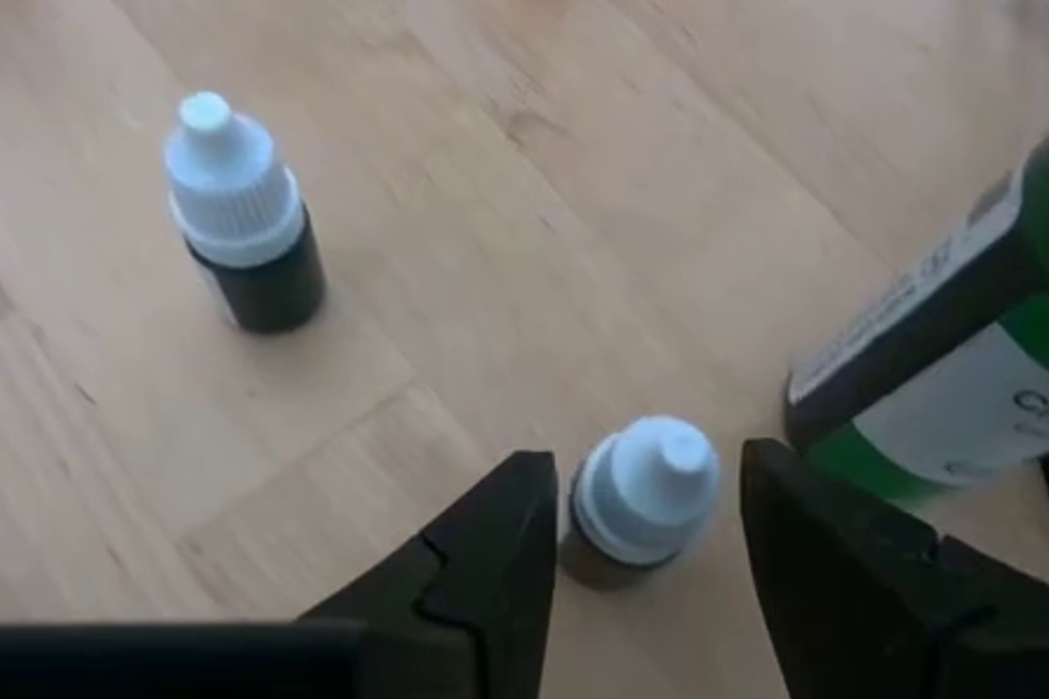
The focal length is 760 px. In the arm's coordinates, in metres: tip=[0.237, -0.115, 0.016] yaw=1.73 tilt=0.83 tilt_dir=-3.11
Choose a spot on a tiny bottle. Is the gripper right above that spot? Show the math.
Tiny bottle: at (236, 203)
Going straight down, the gripper lands at: (652, 466)
Offset right in the image ≈ -0.059 m
Offset up in the image ≈ 0.030 m
Image right, in the arm's axes = (cos(yaw), sin(yaw)) = (cos(1.73), sin(1.73)) = (-0.159, 0.987)
Image up, in the arm's axes = (-sin(yaw), cos(yaw)) = (-0.987, -0.159)
Move = offset right × image right + offset up × image up = -0.059 × (-0.159, 0.987) + 0.030 × (-0.987, -0.159) = (-0.020, -0.063) m
Goal = tip + move = (0.237, -0.115) + (-0.020, -0.063) = (0.217, -0.178) m
Distance to move = √((-0.020)² + (-0.063)²) = 0.066 m
Lined up (within 0.02 m)? 0.066 ≥ 0.02, so no
